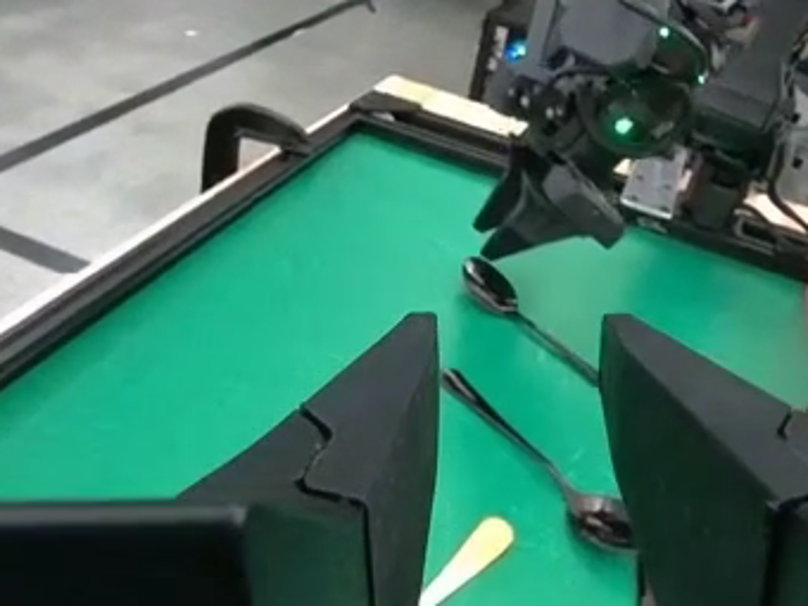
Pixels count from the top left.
**Question:** Is the dark spoon @ 597,514 positioned less than 20 centimeters from the arm's fingertips? True or false?
**Answer:** False.

